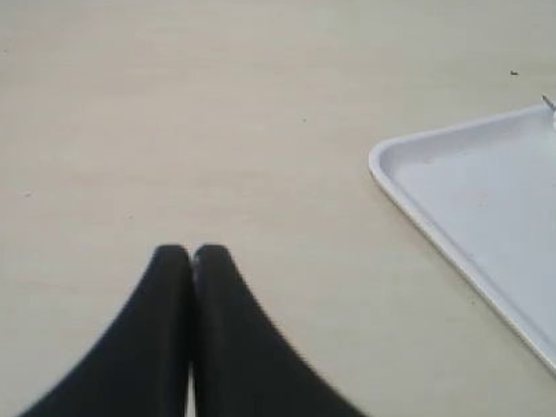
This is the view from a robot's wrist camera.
How far is it from the fingertips to the flat white rectangular plastic tray @ <509, 226> in metres? Tell me briefly.
Approximately 0.304 m.

